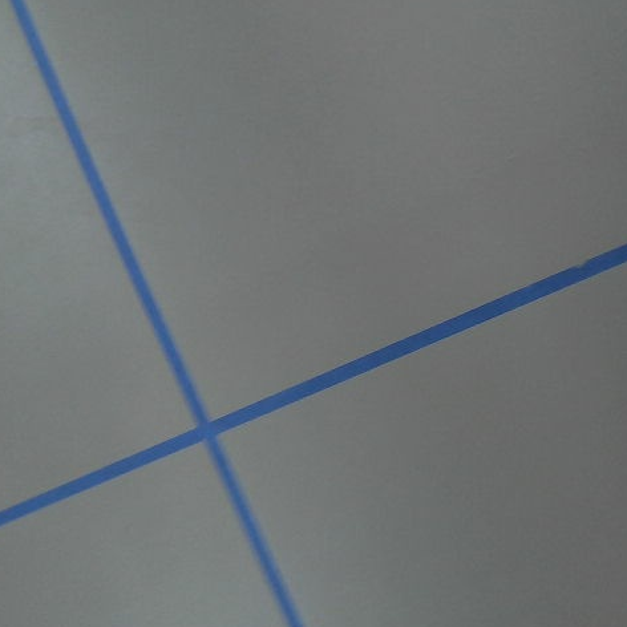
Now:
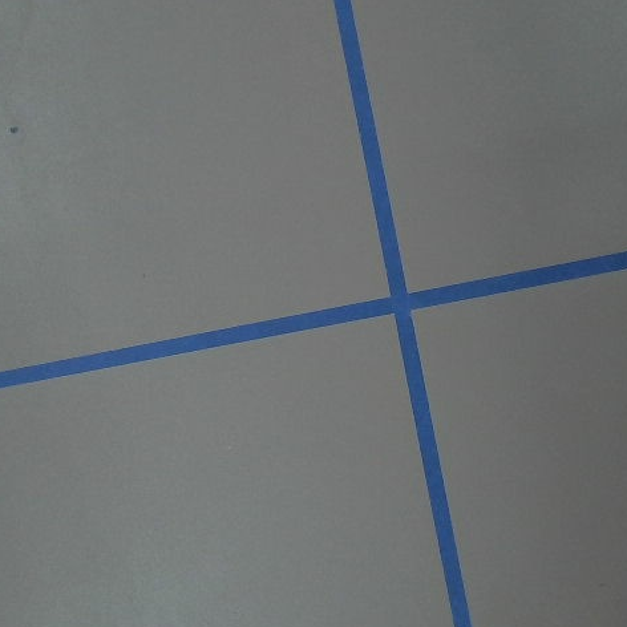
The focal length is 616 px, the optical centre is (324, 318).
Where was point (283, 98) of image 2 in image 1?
[69, 281]
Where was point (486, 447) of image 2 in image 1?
[298, 541]
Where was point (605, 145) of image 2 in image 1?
[334, 262]
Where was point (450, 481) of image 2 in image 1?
[275, 576]
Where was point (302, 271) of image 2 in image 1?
[117, 421]
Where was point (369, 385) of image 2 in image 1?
[192, 507]
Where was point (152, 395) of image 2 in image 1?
[28, 544]
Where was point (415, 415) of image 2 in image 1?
[233, 525]
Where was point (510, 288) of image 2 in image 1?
[286, 403]
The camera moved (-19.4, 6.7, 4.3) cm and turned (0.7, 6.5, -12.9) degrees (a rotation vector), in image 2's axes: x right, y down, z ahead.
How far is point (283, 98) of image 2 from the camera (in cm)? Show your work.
Same point in image 1: (69, 281)
Lens distortion: small
With the camera's turn undone = (69, 281) rotated by (-0.7, -6.5, 12.9) degrees = (-1, 220)
Disparity in x = -1 - 283 = -284 px
Pixels from centre = -1 - 324 = -325 px
Depth = (focal length * move right - pixels from centre * move ahead) / disparity = (616 * (-19.4) - (-325) * 4.3) / (-284) = (-11950.4 - (-1397.5)) / (-284) = -10552.9 / (-284) = 37.2 cm
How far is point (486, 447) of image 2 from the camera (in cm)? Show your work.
Same point in image 1: (298, 541)
Lens distortion: small
With the camera's turn undone = (298, 541) rotated by (-0.7, -6.5, 12.9) degrees = (176, 534)
Disparity in x = 176 - 486 = -310 px
Pixels from centre = 176 - 324 = -148 px
Depth = (focal length * move right - pixels from centre * move ahead) / disparity = (616 * (-19.4) - (-148) * 4.3) / (-310) = (-11950.4 - (-636.4)) / (-310) = -11314 / (-310) = 36.5 cm
